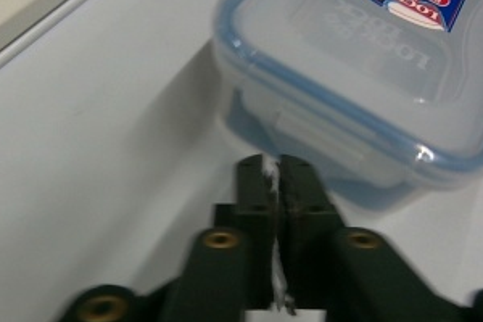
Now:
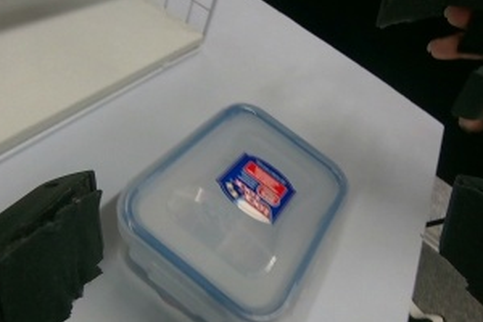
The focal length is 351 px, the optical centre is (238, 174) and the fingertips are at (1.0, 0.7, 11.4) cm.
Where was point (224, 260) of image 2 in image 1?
[388, 87]
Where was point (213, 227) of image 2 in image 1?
[360, 42]
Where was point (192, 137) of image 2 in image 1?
out of view
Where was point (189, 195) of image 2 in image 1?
[313, 2]
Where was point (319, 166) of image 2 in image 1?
out of view
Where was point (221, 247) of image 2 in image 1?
[379, 69]
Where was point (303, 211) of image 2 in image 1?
out of view
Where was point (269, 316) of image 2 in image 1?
[479, 161]
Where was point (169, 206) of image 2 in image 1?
[289, 19]
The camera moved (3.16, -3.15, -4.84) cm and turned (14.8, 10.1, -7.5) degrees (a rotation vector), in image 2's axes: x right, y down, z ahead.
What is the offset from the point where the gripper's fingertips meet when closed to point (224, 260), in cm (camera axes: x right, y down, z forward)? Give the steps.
Match in image 1: (388, 87)
Lens distortion: small
Without the rotation = (388, 87) rotated by (-14.8, -10.1, 7.5) degrees = (320, 196)
Parallax in x = 320 - 224 = 96 px
Pixels from centre = 320 - 238 = 82 px
Depth = (focal length × move right - pixels from centre × move ahead) / parallax = (351 × 3.16 - 82 × (-4.84)) / 96 = (1109.16 - (-396.88)) / 96 = 1506.04 / 96 = 15.7 cm
Right of the camera = (x - centre x) × depth / focal length = (224 - 238) × 15.7 / 351 = -0.6 cm
Down from the camera = (y - centre y) × depth / focal length = (260 - 174) × 15.7 / 351 = 3.8 cm
From the fingertips = (right, down, depth) - fingertips = (-0.6, 3.8, 15.7) - (1.0, 0.7, 11.4) = (-1.6, 3.1, 4.3) cm
Between the fingers? no
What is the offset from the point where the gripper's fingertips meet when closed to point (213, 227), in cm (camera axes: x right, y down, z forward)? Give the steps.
Match in image 1: (360, 42)
Lens distortion: small
Without the rotation = (360, 42) rotated by (-14.8, -10.1, 7.5) degrees = (298, 153)
Parallax in x = 298 - 213 = 85 px
Pixels from centre = 298 - 238 = 60 px
Depth = (focal length × move right - pixels from centre × move ahead) / parallax = (351 × 3.16 - 60 × (-4.84)) / 85 = (1109.16 - (-290.4)) / 85 = 1399.56 / 85 = 16.5 cm
Right of the camera = (x - centre x) × depth / focal length = (213 - 238) × 16.5 / 351 = -1.2 cm
Down from the camera = (y - centre y) × depth / focal length = (227 - 174) × 16.5 / 351 = 2.5 cm
From the fingertips = (right, down, depth) - fingertips = (-1.2, 2.5, 16.5) - (1.0, 0.7, 11.4) = (-2.2, 1.8, 5.1) cm
Between the fingers? no
